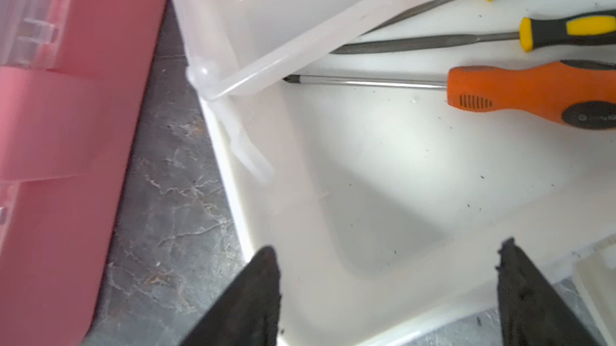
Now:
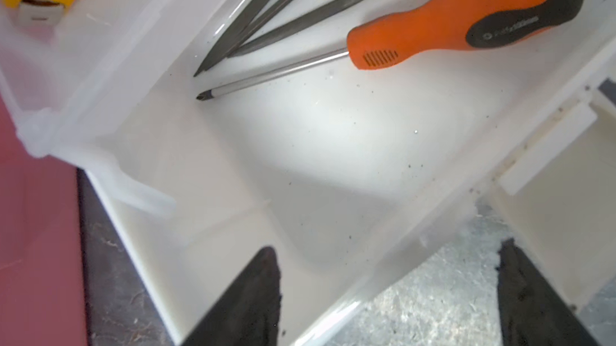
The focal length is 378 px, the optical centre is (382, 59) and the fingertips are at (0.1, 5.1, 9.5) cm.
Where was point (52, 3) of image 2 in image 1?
out of view
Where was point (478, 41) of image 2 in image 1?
[572, 119]
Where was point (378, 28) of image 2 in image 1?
[481, 76]
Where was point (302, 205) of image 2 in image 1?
[357, 208]
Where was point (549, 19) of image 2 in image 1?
out of view
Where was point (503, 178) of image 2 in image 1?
[605, 251]
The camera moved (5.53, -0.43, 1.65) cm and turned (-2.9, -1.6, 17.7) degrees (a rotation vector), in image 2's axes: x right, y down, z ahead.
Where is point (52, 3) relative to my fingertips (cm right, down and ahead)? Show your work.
In image 1: out of view, so can't triangulate
Depth ≈ 12.9 cm
Right of the camera = (x - centre x) × depth / focal length = (52 - 382) × 12.9 / 378 = -11.3 cm
Down from the camera = (y - centre y) × depth / focal length = (3 - 59) × 12.9 / 378 = -1.9 cm
Offset = (right, down, depth) - fingertips = (-11.3, -1.9, 12.9) - (0.1, 5.1, 9.5) = (-11.4, -7.0, 3.4) cm
Is that point where the fingertips would close? no
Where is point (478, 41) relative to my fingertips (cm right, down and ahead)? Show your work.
In image 1: (572, 119)
Lens distortion: small
With the camera's turn undone = (572, 119) rotated by (2.9, 1.6, -17.7) degrees = (591, 38)
Shift in x = 591 - 478 = 113 px
Pixels from centre = 591 - 382 = 209 px
Depth = (focal length × move right - pixels from centre × move ahead) / shift = (378 × 5.53 - 209 × 1.65) / 113 = (2090.34 - 344.85) / 113 = 1745.49 / 113 = 15.4 cm
Right of the camera = (x - centre x) × depth / focal length = (478 - 382) × 15.4 / 378 = 3.9 cm
Down from the camera = (y - centre y) × depth / focal length = (41 - 59) × 15.4 / 378 = -0.7 cm
Offset = (right, down, depth) - fingertips = (3.9, -0.7, 15.4) - (0.1, 5.1, 9.5) = (3.8, -5.8, 5.9) cm
Is that point where the fingertips would close? no
